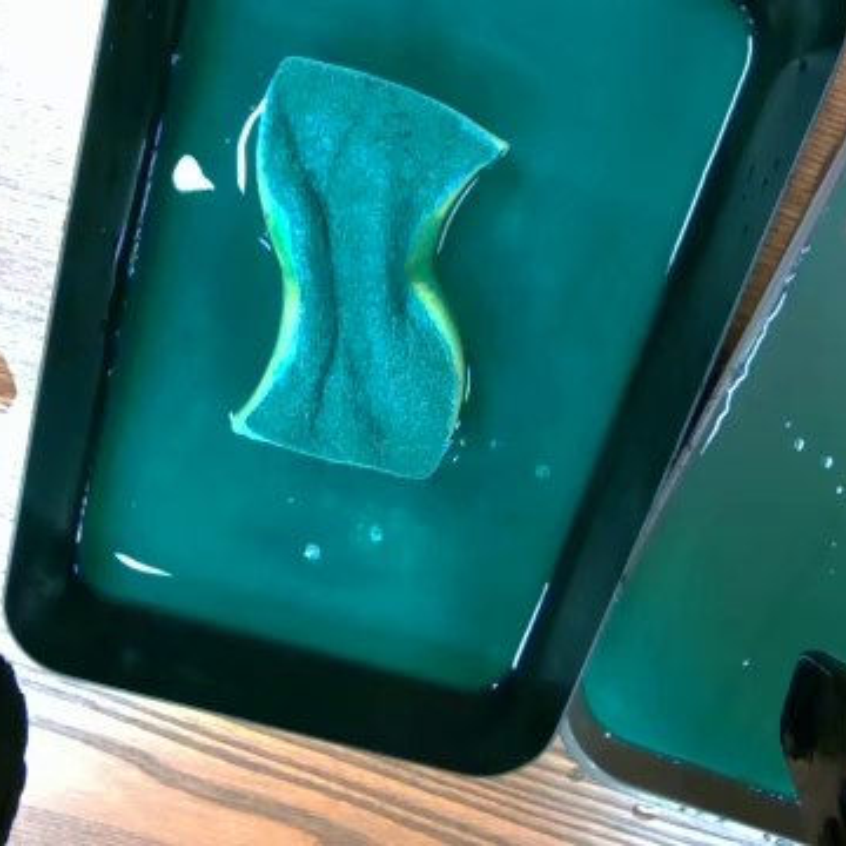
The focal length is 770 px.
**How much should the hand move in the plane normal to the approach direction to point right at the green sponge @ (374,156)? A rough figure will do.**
You'd move 1 centimeter left and 5 centimeters up.

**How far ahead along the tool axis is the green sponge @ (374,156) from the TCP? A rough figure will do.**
Looks like 15 centimeters.

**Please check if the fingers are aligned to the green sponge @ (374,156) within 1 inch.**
No

